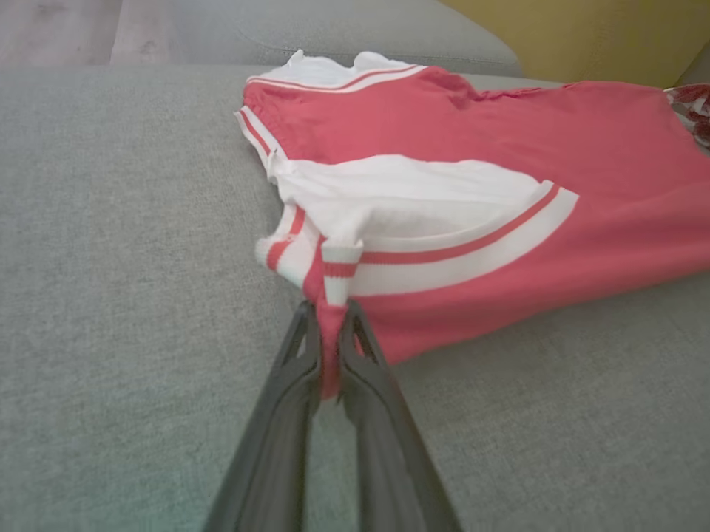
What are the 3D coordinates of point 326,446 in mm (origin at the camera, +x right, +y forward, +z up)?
(-9, 116, -60)

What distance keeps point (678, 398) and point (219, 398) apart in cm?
20.0

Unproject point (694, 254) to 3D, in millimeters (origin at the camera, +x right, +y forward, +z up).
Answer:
(177, 195, 6)

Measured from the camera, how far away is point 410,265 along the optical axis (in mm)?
114

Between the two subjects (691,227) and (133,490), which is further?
(691,227)

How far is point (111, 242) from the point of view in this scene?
0.15 meters

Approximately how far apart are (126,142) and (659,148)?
0.40m

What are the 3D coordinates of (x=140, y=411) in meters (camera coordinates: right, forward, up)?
(-0.069, 0.110, -0.047)

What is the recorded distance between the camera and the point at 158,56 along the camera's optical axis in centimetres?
116.7

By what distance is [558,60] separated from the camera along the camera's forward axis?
69.8 cm

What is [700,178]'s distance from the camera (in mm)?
281

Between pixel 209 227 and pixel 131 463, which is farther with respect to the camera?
pixel 209 227

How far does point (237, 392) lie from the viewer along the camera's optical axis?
120 millimetres

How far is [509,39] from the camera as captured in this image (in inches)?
30.61

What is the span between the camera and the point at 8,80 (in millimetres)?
231

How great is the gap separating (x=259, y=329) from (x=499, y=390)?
0.320ft

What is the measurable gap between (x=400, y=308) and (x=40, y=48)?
1.58 meters

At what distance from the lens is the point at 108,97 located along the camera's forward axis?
0.756 feet

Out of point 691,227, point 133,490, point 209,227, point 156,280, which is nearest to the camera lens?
point 133,490

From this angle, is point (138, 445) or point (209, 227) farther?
point (209, 227)

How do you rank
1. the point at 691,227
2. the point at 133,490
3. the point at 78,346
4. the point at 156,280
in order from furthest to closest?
1. the point at 691,227
2. the point at 156,280
3. the point at 78,346
4. the point at 133,490

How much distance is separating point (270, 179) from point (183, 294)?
7.7 centimetres

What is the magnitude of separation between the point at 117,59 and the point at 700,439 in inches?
58.97
